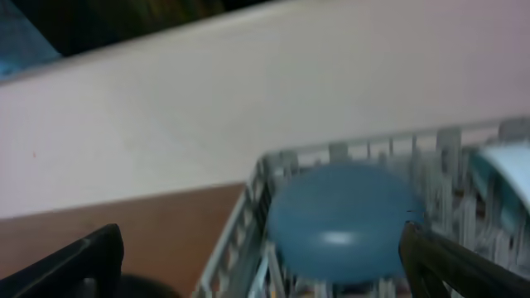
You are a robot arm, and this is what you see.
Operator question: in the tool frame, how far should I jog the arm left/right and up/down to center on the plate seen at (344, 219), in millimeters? You'd move 83 mm right and 112 mm down.
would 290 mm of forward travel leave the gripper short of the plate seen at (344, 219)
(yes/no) No
